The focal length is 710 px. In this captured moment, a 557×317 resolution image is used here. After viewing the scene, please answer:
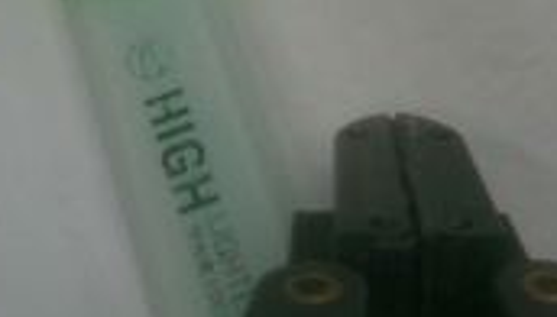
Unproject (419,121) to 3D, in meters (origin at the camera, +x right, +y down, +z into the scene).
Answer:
(0.023, -0.006, 0.114)

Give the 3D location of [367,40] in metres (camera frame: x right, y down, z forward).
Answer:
(0.016, -0.021, 0.121)

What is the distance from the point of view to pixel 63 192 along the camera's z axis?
119 mm

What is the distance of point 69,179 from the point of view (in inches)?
4.72

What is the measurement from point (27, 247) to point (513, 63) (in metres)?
0.086

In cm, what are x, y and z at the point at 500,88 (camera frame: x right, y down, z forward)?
(3.8, -1.2, 11.6)

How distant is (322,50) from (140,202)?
4.0 centimetres

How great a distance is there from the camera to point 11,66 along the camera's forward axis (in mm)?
126

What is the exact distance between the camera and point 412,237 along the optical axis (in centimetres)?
7.1

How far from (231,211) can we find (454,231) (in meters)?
0.049

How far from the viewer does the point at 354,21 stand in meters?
0.122

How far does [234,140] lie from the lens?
0.114 m

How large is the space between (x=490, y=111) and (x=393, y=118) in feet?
0.054

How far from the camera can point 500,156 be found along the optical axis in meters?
0.114

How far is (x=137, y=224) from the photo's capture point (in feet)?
0.375

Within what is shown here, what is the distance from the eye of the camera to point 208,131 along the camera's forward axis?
11.4cm

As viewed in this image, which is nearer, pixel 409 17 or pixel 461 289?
pixel 461 289

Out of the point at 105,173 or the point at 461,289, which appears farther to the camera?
the point at 105,173

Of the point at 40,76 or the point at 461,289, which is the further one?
the point at 40,76

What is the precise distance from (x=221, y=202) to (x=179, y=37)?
0.093 ft

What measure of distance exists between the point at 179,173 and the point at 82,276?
23mm
